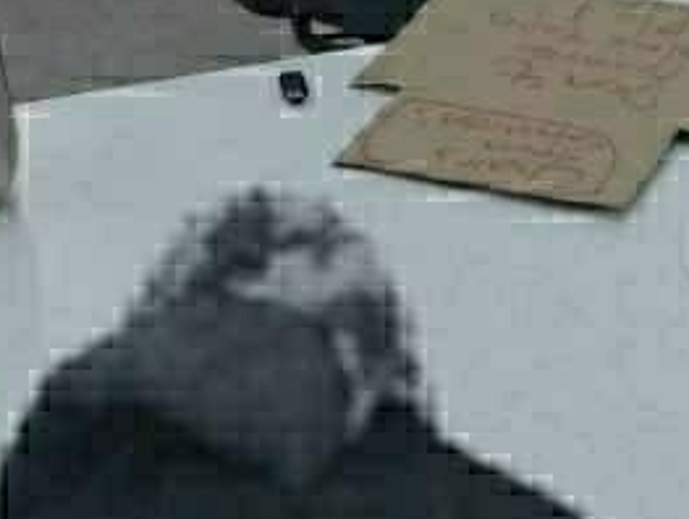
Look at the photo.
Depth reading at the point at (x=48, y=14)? 348 cm
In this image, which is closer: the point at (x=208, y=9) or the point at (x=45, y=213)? The point at (x=45, y=213)
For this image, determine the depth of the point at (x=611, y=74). 110 cm
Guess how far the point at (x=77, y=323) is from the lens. 88 cm
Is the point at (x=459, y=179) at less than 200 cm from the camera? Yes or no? Yes
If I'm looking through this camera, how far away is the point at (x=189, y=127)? 107 cm
